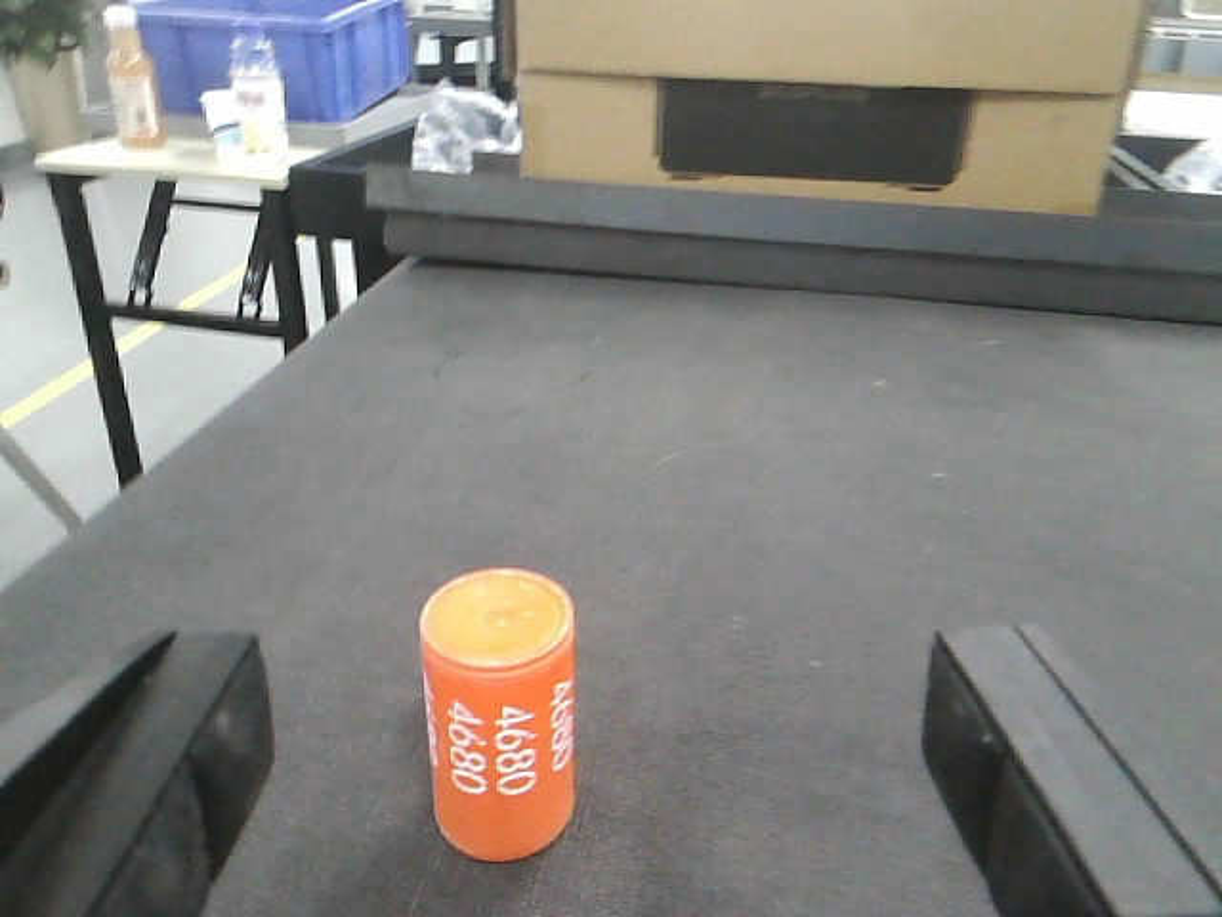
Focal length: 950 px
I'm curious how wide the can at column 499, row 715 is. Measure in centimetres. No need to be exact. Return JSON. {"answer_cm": 5}
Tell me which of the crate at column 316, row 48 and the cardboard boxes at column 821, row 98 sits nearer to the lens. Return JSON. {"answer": "cardboard boxes"}
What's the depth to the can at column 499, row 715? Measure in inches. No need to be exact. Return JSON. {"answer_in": 11}
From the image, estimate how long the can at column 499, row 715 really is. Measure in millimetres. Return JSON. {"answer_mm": 90}
